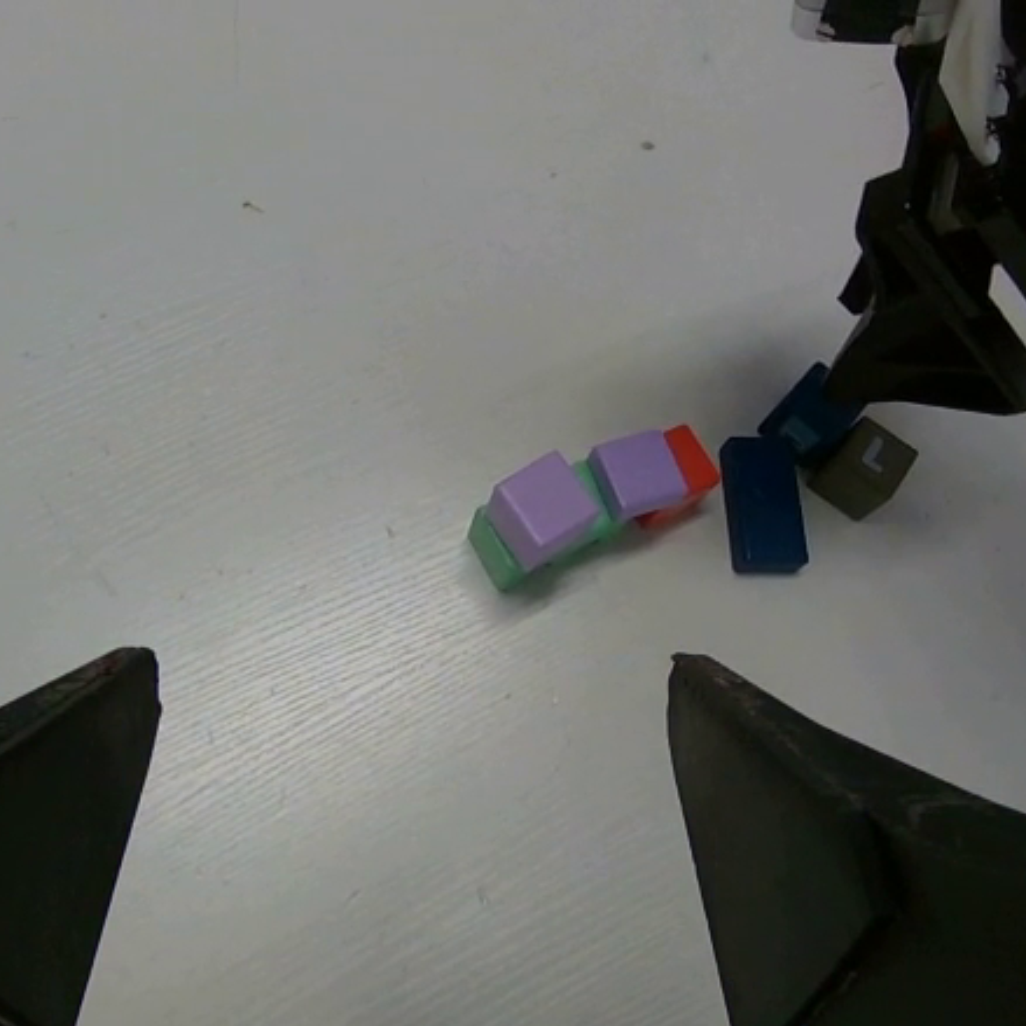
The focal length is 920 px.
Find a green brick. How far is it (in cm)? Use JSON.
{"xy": [501, 566], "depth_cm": 37.3}
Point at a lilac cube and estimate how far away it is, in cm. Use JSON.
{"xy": [543, 513], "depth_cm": 33.8}
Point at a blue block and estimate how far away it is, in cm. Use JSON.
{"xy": [763, 489], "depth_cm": 40.2}
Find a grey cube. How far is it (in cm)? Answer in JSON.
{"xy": [861, 477], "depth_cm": 39.4}
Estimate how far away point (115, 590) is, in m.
0.375
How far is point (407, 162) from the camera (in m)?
0.455
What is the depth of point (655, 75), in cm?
48.9
